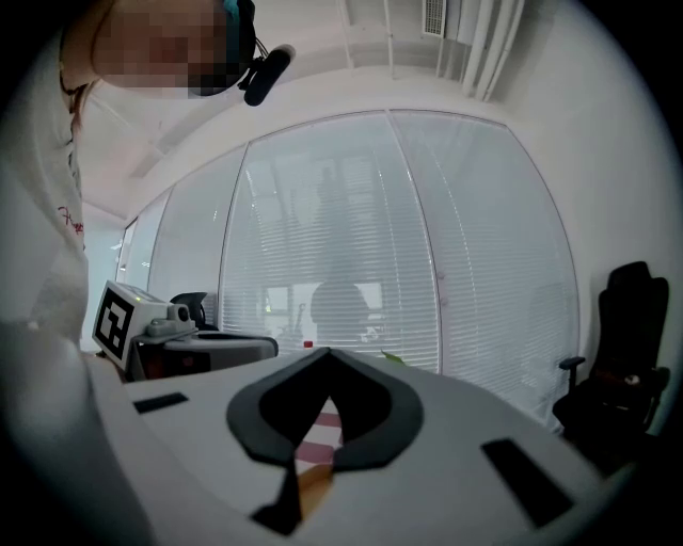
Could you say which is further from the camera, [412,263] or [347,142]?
[347,142]

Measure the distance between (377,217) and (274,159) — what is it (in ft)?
2.552

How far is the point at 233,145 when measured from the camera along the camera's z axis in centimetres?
101.1

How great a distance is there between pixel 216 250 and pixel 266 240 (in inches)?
14.18

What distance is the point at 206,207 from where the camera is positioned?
92.3 cm

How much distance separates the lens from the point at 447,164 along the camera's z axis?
25.78 inches

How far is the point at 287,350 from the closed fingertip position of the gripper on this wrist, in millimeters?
655

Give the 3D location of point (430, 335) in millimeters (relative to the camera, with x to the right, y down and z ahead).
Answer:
(380, 246, 562)

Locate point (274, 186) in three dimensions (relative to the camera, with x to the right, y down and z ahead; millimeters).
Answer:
(-346, -505, 830)

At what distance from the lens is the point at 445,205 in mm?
626

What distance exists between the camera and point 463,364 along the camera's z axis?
1.628ft

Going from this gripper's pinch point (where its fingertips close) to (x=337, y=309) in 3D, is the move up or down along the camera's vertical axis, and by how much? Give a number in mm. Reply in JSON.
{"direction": "down", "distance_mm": 96}

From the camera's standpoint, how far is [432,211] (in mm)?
633

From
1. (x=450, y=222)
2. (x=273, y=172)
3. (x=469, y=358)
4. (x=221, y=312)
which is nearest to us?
(x=469, y=358)

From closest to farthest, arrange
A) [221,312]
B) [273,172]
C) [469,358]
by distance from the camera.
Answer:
[469,358]
[221,312]
[273,172]

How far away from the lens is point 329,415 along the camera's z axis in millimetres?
391

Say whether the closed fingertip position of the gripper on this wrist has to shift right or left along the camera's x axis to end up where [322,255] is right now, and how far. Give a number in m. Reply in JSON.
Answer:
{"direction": "left", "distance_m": 0.047}

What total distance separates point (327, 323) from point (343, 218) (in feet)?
1.553

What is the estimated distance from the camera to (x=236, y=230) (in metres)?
0.826

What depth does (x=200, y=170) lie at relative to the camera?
1067 mm

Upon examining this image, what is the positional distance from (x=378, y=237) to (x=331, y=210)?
25.7cm

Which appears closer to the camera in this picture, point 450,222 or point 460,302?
point 460,302

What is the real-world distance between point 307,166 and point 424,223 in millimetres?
692

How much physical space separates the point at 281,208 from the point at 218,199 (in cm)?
55.6

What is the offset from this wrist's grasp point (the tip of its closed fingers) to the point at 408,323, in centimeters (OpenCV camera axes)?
(29.6, 14.5, 48.3)

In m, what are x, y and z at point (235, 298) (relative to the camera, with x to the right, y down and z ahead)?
(-0.516, 0.127, 0.754)
